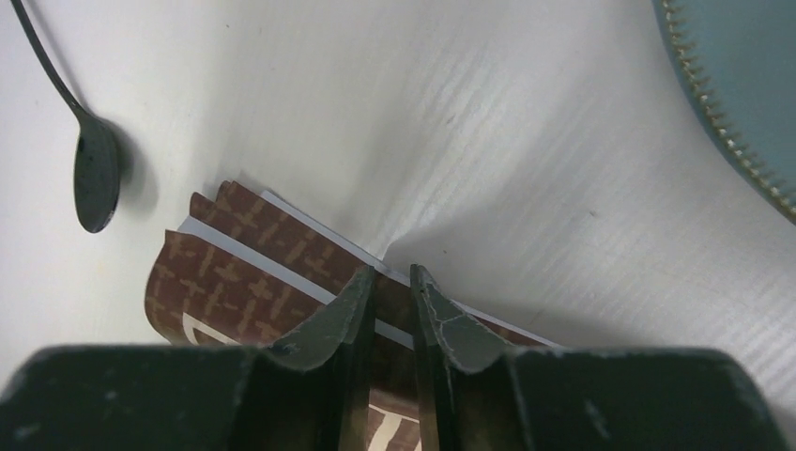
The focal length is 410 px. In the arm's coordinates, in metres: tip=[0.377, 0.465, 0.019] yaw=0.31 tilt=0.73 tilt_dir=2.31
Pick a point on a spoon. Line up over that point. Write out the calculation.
Spoon: at (98, 147)
Going straight down, the gripper lands at: (396, 268)
Offset right in the picture ≈ -0.143 m
Offset up in the picture ≈ 0.044 m
Picture right, in the arm's axes = (cos(yaw), sin(yaw)) = (cos(0.31), sin(0.31)) = (0.952, 0.305)
Picture up, in the arm's axes = (-sin(yaw), cos(yaw)) = (-0.305, 0.952)
Move = offset right × picture right + offset up × picture up = -0.143 × (0.952, 0.305) + 0.044 × (-0.305, 0.952) = (-0.150, -0.002) m
Target = tip + move = (0.377, 0.465) + (-0.150, -0.002) = (0.227, 0.463) m
Length of the move = √((-0.150)² + (-0.002)²) = 0.150 m
Already lined up (within 0.02 m)? 0.150 ≥ 0.02, so no
